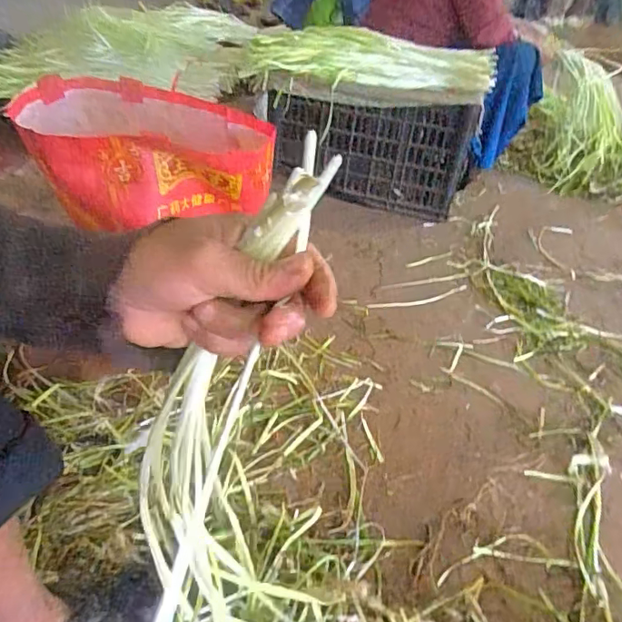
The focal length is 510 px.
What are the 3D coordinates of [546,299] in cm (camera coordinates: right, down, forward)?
(50.3, -2.5, 110.2)

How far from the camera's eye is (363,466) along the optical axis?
714 mm

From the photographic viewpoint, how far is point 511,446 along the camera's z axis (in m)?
0.766

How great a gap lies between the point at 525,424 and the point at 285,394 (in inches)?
14.84

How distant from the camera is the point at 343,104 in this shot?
1.254 metres

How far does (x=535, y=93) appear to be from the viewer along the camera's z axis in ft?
5.188

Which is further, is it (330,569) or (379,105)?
(379,105)

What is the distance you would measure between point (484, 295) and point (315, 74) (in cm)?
67.5

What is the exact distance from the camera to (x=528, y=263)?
4.023ft

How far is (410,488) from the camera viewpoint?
0.694m

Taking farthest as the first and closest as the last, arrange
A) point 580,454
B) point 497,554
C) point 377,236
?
1. point 377,236
2. point 580,454
3. point 497,554

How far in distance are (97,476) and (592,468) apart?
2.224ft

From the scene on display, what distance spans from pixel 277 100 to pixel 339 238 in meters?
0.387

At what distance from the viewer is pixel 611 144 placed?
1.665 metres

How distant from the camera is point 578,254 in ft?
4.316

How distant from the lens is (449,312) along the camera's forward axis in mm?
1021

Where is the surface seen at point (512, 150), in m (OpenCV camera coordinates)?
(0.734, -0.585, 1.870)

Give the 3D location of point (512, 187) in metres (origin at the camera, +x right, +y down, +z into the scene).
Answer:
(0.650, -0.398, 1.658)

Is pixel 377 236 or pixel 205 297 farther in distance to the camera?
pixel 377 236

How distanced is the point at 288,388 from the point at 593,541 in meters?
0.457

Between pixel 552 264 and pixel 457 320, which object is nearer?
pixel 457 320

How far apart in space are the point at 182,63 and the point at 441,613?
1365 mm

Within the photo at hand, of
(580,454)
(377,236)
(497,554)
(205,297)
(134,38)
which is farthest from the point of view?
(134,38)
